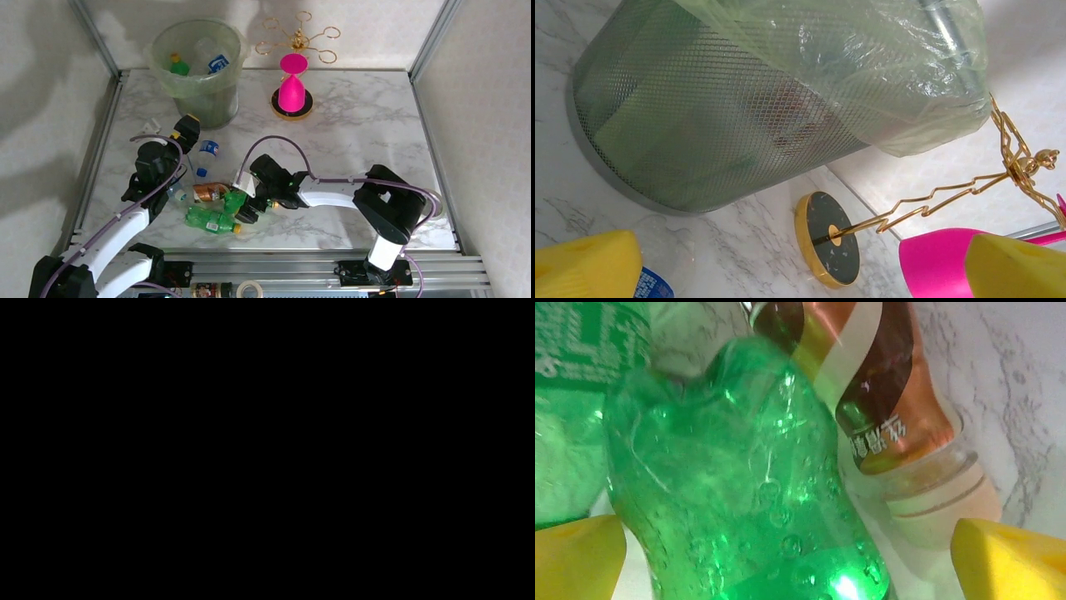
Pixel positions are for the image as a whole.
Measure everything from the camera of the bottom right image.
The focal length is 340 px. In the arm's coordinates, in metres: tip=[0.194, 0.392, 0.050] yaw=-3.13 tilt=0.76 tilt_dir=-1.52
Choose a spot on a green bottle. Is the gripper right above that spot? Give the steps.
Green bottle: pixel (744, 488)
Going straight down, the gripper lands at: (788, 535)
Offset right in the picture ≈ -0.010 m
Offset up in the picture ≈ 0.011 m
Picture right, in the arm's axes = (cos(yaw), sin(yaw)) = (cos(-3.13), sin(-3.13)) = (-1.000, -0.012)
Picture up, in the arm's axes = (-sin(yaw), cos(yaw)) = (0.012, -1.000)
Move = offset right × picture right + offset up × picture up = -0.010 × (-1.000, -0.012) + 0.011 × (0.012, -1.000) = (0.010, -0.011) m
Goal = tip + move = (0.194, 0.392) + (0.010, -0.011) = (0.204, 0.381) m
Length of the move = √(0.010² + (-0.011)²) = 0.015 m
Lined up (within 0.02 m)? 0.015 < 0.02, so yes
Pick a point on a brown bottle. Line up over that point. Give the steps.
Brown bottle: pixel (839, 338)
Going straight down, the gripper lands at: (788, 535)
Offset right in the picture ≈ 0.016 m
Offset up in the picture ≈ 0.051 m
Picture right, in the arm's axes = (cos(yaw), sin(yaw)) = (cos(-3.13), sin(-3.13)) = (-1.000, -0.012)
Picture up, in the arm's axes = (-sin(yaw), cos(yaw)) = (0.012, -1.000)
Move = offset right × picture right + offset up × picture up = 0.016 × (-1.000, -0.012) + 0.051 × (0.012, -1.000) = (-0.015, -0.051) m
Goal = tip + move = (0.194, 0.392) + (-0.015, -0.051) = (0.179, 0.341) m
Length of the move = √((-0.015)² + (-0.051)²) = 0.053 m
Lined up before moving (within 0.02 m)? 0.053 ≥ 0.02, so no
